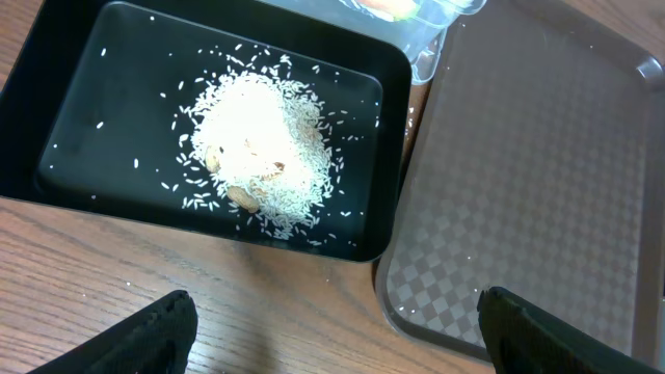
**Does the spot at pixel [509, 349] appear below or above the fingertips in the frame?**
below

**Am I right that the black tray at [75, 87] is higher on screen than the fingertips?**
yes

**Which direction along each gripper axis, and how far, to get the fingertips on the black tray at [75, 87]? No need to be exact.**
left 20 centimetres, up 3 centimetres, forward 19 centimetres

